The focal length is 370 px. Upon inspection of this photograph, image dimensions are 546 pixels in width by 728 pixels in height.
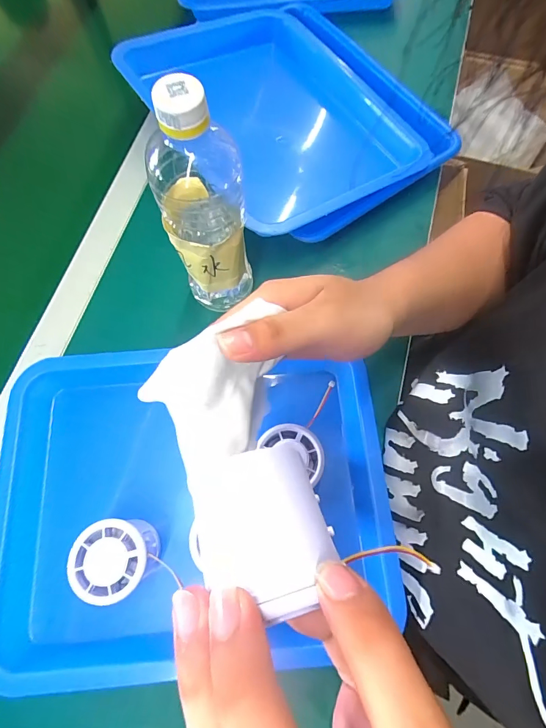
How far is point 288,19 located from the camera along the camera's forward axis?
488 millimetres

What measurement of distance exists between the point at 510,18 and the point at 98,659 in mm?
1116

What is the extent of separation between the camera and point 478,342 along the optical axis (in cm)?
29.8

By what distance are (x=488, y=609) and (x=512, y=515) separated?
0.064 meters

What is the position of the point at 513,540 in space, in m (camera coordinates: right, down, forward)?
(0.151, 0.110, 0.234)

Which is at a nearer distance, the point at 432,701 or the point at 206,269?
the point at 432,701

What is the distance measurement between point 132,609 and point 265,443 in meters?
0.175

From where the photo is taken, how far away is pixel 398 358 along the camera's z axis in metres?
0.367

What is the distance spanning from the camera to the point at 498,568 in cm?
24.4

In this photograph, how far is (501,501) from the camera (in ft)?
0.821

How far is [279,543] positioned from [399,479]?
0.234 metres

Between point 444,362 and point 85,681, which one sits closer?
point 85,681

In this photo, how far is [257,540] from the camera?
134mm

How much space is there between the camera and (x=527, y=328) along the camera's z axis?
25.2 centimetres

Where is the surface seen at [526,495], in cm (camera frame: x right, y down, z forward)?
(15.2, 7.9, 22.4)

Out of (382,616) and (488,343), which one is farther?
(488,343)

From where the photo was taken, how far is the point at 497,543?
0.249m

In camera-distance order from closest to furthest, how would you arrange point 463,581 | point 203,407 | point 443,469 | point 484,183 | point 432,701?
point 432,701, point 203,407, point 463,581, point 443,469, point 484,183

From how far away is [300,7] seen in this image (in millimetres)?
494

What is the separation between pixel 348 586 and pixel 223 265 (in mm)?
267

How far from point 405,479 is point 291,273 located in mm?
238

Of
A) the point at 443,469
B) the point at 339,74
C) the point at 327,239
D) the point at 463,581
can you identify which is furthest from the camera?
the point at 339,74

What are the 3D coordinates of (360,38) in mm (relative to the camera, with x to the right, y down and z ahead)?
(135, -501, 573)
